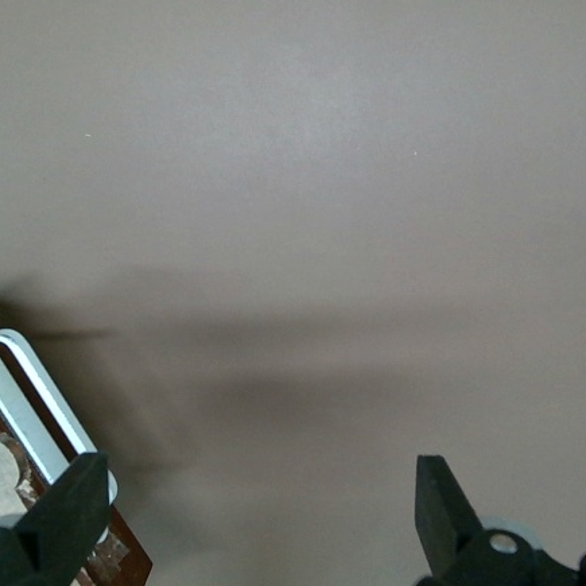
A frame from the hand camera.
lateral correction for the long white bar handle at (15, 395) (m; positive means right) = -0.20
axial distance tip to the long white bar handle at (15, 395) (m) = 0.22
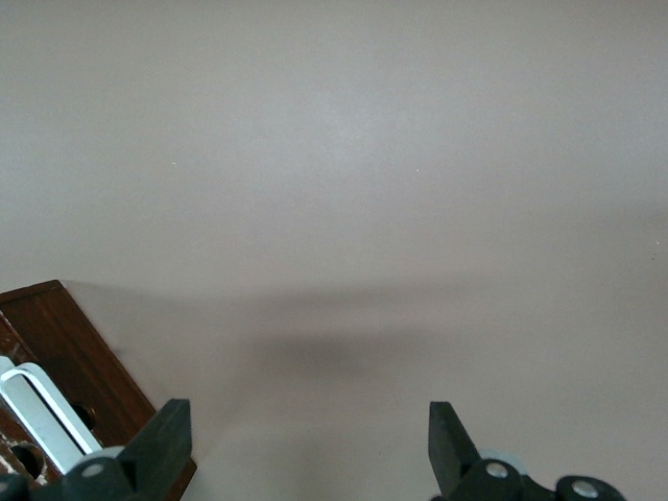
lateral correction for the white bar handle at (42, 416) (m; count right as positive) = -0.30
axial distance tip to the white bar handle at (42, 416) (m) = 0.25
